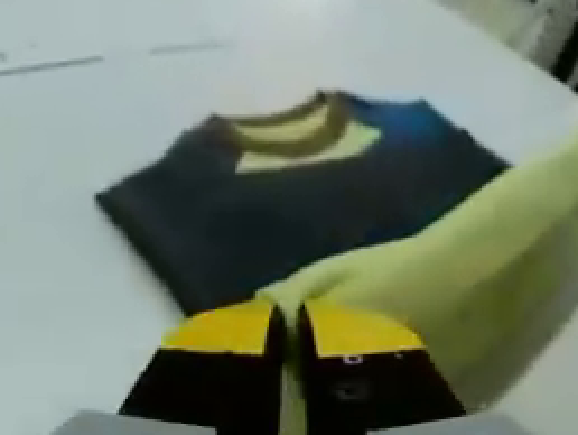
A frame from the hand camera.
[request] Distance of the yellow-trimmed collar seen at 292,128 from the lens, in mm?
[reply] 393 mm
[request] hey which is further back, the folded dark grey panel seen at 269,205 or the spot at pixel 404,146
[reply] The spot at pixel 404,146
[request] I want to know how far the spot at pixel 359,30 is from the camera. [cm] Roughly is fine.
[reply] 58 cm
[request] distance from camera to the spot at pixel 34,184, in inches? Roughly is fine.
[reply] 11 in
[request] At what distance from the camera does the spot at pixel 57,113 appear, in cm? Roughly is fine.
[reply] 35 cm
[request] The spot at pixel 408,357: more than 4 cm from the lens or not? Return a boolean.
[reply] True
